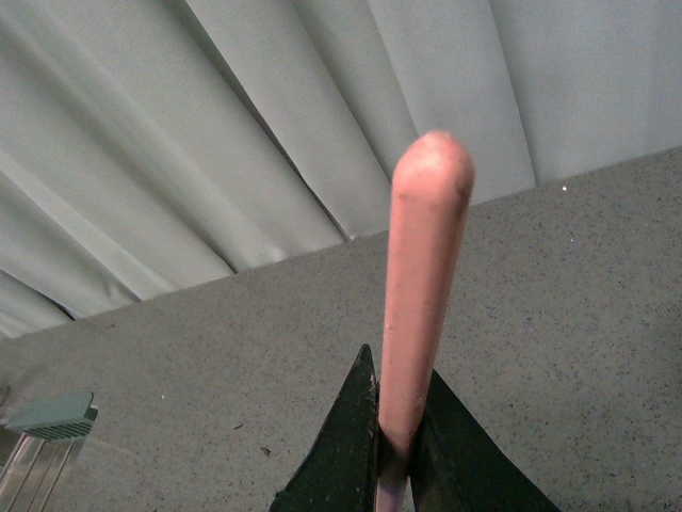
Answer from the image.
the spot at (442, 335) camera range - 15.5 inches
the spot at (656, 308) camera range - 12.6 inches
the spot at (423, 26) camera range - 12.8 inches
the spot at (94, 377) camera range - 24.5 inches
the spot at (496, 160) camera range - 16.8 inches
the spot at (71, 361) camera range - 26.8 inches
